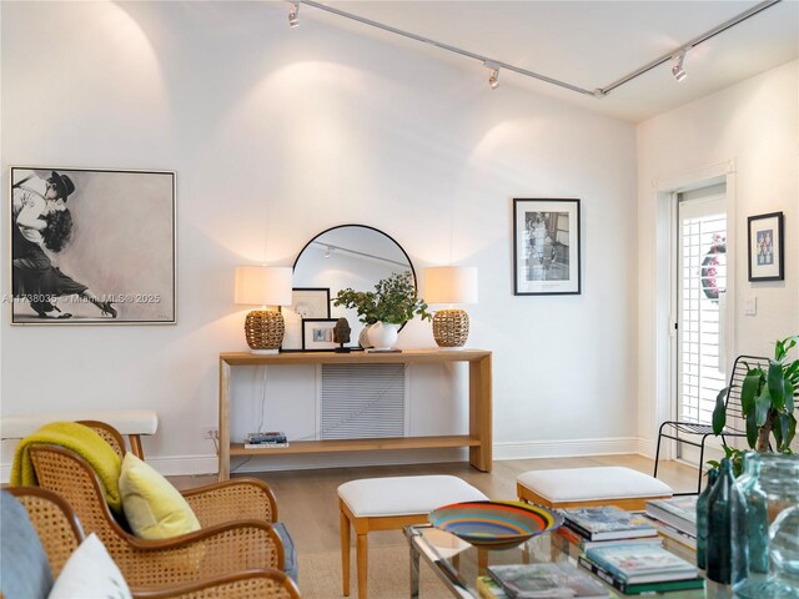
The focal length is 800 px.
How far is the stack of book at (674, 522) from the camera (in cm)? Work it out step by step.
Edges: (694, 495), (694, 549)
Physical size: about 16.7 cm
Size in the image = 549 - 495 = 54 px
Depth = focal length * physical size / size in the image = 800 * 16.7 / 54 = 247.4 cm
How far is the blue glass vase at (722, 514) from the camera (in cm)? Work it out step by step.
Edges: (722, 459), (718, 583)
Physical size: about 31.7 cm
Size in the image = sqrt((722 - 718)^2 + (583 - 459)^2) = 124 px
Depth = focal length * physical size / size in the image = 800 * 31.7 / 124 = 204.5 cm
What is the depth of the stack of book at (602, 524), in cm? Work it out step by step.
Edges: (558, 511), (658, 535)
Physical size: about 30.5 cm
Size in the image = sqrt((658 - 558)^2 + (535 - 511)^2) = 103 px
Depth = focal length * physical size / size in the image = 800 * 30.5 / 103 = 236.9 cm
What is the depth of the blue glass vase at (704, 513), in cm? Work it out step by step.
Edges: (712, 467), (698, 568)
Physical size: about 26.7 cm
Size in the image = sqrt((712 - 698)^2 + (568 - 467)^2) = 102 px
Depth = focal length * physical size / size in the image = 800 * 26.7 / 102 = 209.4 cm
